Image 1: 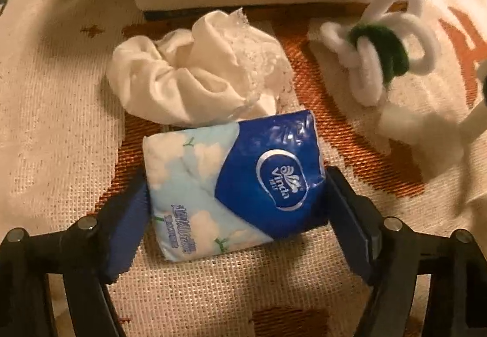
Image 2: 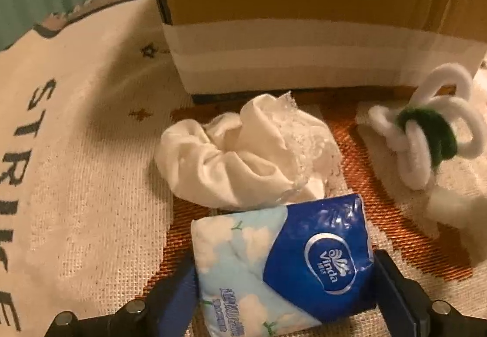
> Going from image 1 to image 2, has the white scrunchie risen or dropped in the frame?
dropped
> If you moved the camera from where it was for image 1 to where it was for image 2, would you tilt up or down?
up
